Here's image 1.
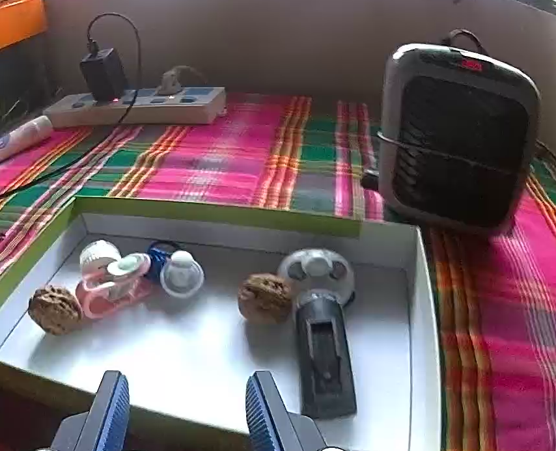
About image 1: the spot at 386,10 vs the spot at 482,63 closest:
The spot at 482,63.
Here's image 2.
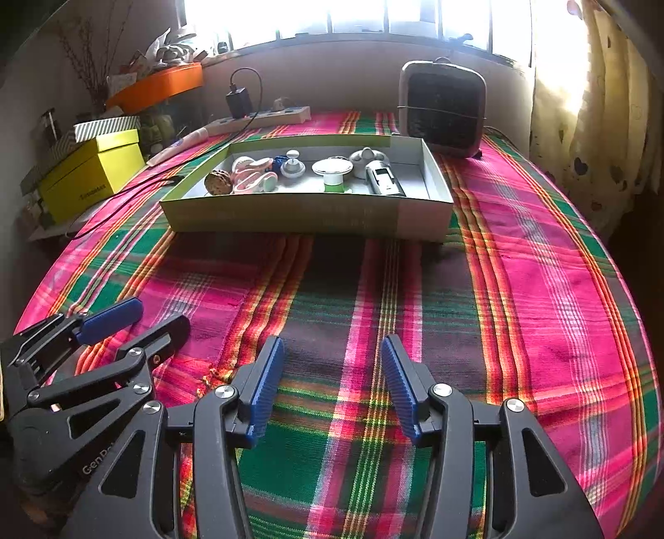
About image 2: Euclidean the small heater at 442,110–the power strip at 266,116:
361 millimeters.
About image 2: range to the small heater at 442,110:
249 millimeters.
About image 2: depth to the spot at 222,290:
160 millimeters.
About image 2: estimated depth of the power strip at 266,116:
445 millimeters.
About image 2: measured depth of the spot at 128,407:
57 millimeters.
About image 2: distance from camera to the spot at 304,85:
516 millimeters.
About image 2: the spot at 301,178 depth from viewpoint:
258 millimeters.
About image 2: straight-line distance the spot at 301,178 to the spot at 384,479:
266 millimeters.
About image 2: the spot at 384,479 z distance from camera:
81 millimeters.
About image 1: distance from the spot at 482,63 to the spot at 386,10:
341 millimeters.
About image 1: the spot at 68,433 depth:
74 millimeters.
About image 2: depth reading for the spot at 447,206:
154 millimeters.
